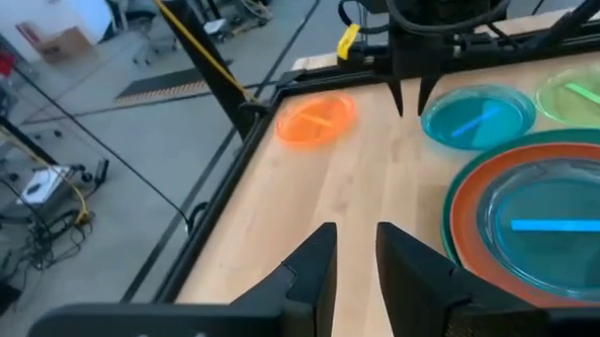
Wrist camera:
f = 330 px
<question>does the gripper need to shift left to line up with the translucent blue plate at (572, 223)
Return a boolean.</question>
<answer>false</answer>
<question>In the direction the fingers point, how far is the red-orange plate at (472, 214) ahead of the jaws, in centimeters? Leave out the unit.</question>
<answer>21.2</answer>
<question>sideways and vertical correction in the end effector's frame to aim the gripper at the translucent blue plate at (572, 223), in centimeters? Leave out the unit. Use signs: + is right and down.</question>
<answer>(22.4, 8.4)</answer>
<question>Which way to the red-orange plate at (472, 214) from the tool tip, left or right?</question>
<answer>right</answer>
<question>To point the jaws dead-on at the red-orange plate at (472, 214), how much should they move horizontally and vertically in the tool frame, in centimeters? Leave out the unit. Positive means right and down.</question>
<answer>(14.0, 8.7)</answer>
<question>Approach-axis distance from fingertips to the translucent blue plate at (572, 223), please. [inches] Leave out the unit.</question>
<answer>7.2</answer>
